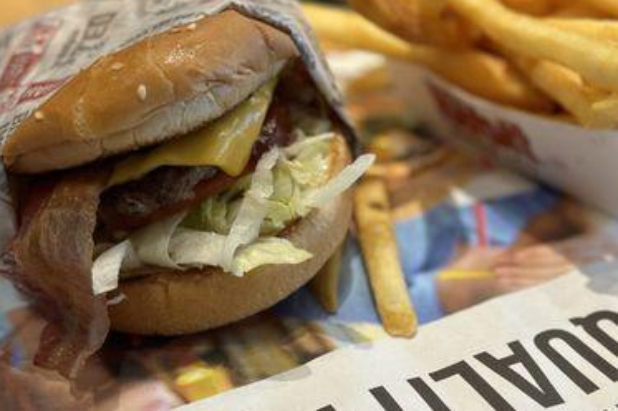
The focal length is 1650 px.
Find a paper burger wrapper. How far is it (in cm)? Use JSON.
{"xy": [70, 52], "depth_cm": 51.4}
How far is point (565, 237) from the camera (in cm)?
54.2
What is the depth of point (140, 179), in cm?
49.0
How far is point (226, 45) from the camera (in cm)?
48.4
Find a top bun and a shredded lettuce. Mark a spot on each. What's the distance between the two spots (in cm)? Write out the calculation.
Top bun: pixel (151, 91), depth ≈ 47.1 cm
Shredded lettuce: pixel (242, 216), depth ≈ 48.8 cm
Gap in the image plane ≈ 4.4 cm
Depth gap = 48.8 − 47.1 = 1.7 cm
Straight-line distance = √(gap in the image plane² + depth gap²) = √(4.4² + 1.7²) = 4.7 cm
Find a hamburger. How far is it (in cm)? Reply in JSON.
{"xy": [176, 186], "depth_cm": 48.6}
